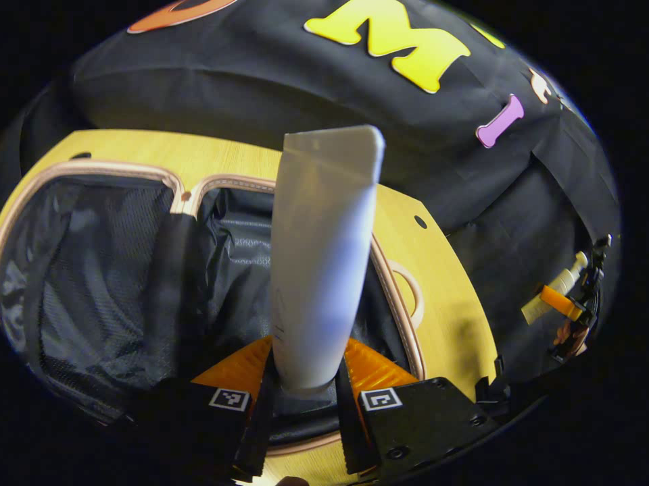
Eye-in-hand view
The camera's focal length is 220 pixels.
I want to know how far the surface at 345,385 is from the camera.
3.1 inches.

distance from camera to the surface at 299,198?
2.5 inches.

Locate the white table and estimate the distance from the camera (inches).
White table not found.

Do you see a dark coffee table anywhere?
No.

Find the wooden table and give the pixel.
446,296

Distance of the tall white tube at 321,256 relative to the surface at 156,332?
4.5 inches.

